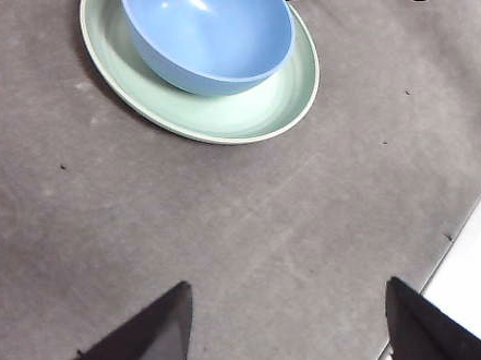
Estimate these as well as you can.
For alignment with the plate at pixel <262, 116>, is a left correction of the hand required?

yes

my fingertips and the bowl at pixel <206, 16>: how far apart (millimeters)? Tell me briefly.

Around 373 mm, I'd say.

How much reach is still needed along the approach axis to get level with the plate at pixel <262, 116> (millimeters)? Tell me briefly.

Roughly 311 mm.

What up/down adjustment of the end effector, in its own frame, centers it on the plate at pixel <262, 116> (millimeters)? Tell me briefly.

Move the gripper 30 mm down.

